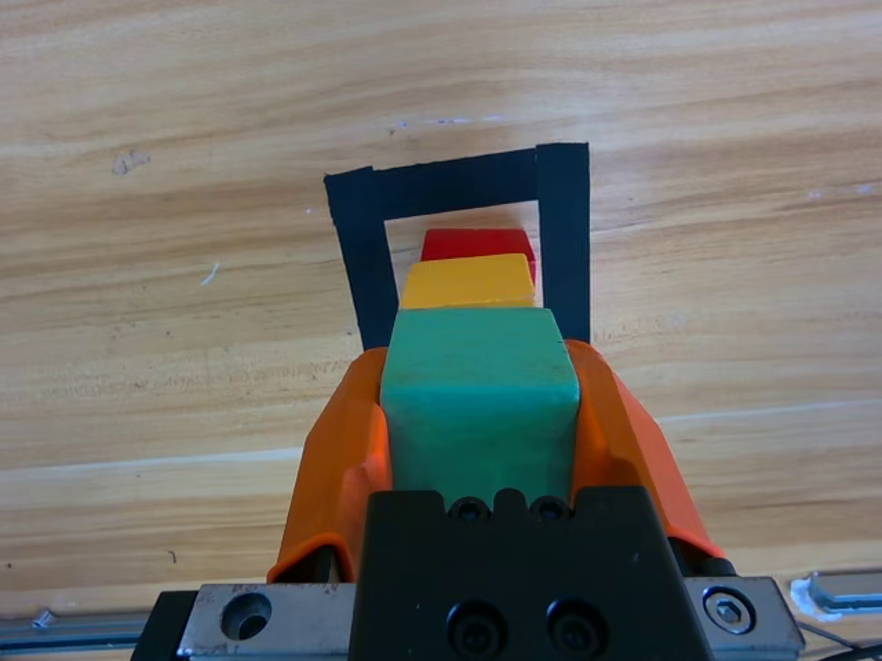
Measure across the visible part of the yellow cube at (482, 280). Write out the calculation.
True size ≈ 3.7 cm
Endpoints: (406, 282), (530, 280)
Apparent size = √((530 − 406)² + (282 − 280)²) = 124 px
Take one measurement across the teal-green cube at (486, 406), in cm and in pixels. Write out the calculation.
True size ≈ 3.9 cm
Endpoints: (383, 408), (578, 405)
Apparent size = √((578 − 383)² + (408 − 405)²) = 195 px
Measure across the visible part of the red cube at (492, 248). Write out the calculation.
True size ≈ 4.4 cm
Endpoints: (426, 236), (534, 256)
Apparent size = √((534 − 426)² + (256 − 236)²) = 110 px
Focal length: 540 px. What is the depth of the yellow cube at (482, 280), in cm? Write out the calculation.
Depth = focal length × true size / apparent size = 540 × 3.7 / 124 = 16.1 cm
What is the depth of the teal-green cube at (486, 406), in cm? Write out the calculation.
Depth = focal length × true size / apparent size = 540 × 3.9 / 195 = 10.8 cm
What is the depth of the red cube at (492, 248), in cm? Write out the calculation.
Depth = focal length × true size / apparent size = 540 × 4.4 / 110 = 21.6 cm
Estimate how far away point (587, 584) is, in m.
0.063
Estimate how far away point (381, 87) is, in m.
0.198
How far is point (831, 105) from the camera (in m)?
0.194
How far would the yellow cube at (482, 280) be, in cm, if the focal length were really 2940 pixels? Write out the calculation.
Depth = focal length × true size / apparent size = 2940 × 3.7 / 124 = 87.7 cm
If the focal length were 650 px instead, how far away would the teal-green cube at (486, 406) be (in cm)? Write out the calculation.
Depth = focal length × true size / apparent size = 650 × 3.9 / 195 = 13.0 cm
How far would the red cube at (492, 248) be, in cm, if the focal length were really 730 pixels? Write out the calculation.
Depth = focal length × true size / apparent size = 730 × 4.4 / 110 = 29.2 cm
